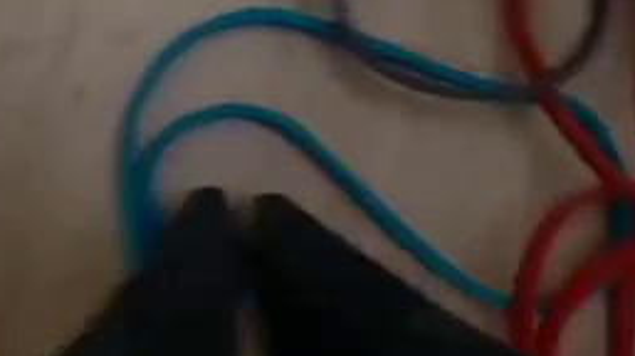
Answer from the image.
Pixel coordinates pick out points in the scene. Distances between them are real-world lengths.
The Euclidean distance from the point at (428, 201) to the point at (559, 112) measures 0.9 inches.
The depth at the point at (445, 241) is 4.5 inches.
From the viewpoint of this photo, the point at (559, 112) is 4.7 inches away.
